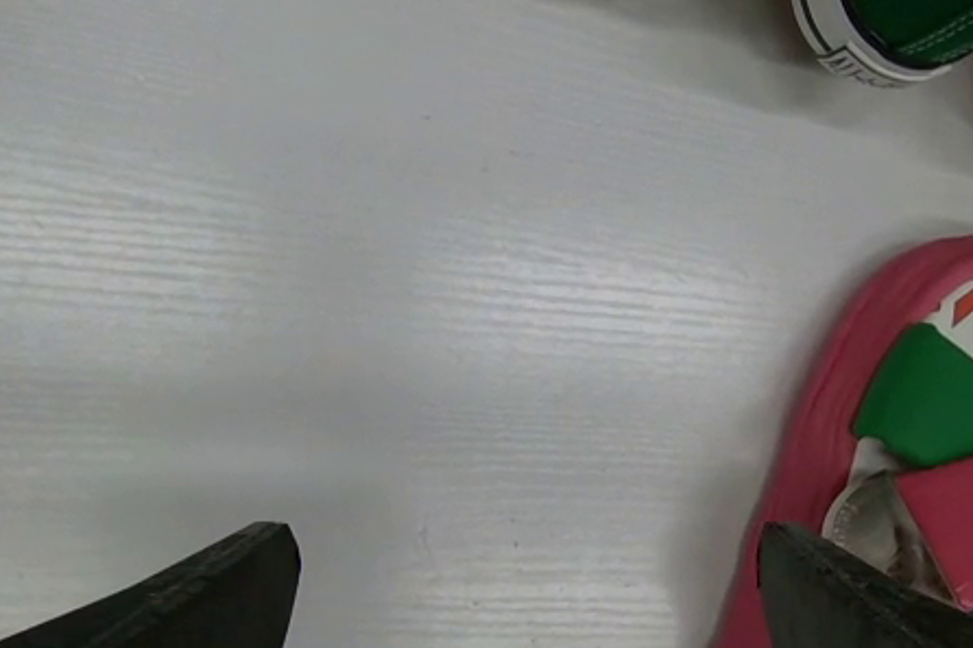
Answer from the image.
<question>How far left/right must the TCP travel to sit in line with the flip-flop at (961, 356)? Reply in plain English.</question>
<answer>Approximately 14.1 centimetres to the right.</answer>
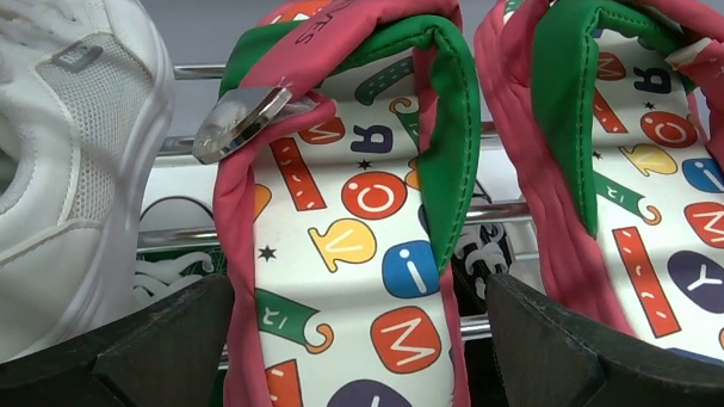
<question>How far left/right must the TCP travel to sit in line with the flip-flop at (347, 392)? Reply in plain English.</question>
<answer>Approximately 0.3 centimetres to the left.</answer>
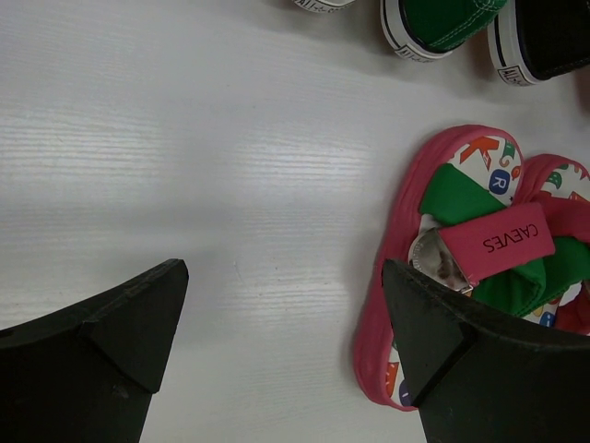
<question>How far left/right must the TCP travel to sit in line with the flip-flop at (462, 180)? Reply in plain English.</question>
<answer>Approximately 13.4 centimetres to the right.</answer>
